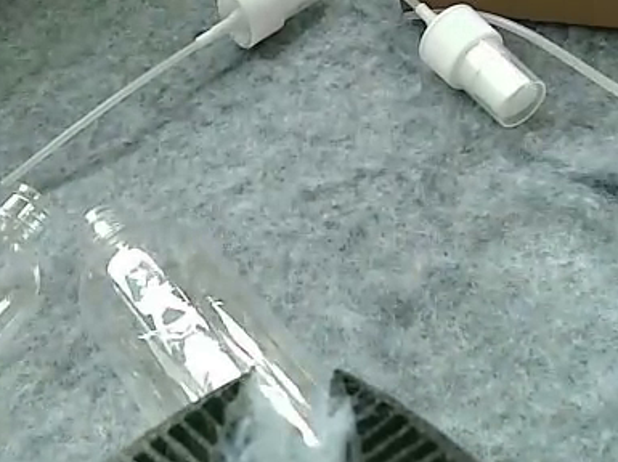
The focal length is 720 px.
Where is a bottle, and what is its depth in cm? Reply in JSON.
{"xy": [180, 326], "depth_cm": 18.3}
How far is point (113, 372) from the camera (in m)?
0.218
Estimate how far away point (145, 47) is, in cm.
30.1
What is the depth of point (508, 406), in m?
0.188
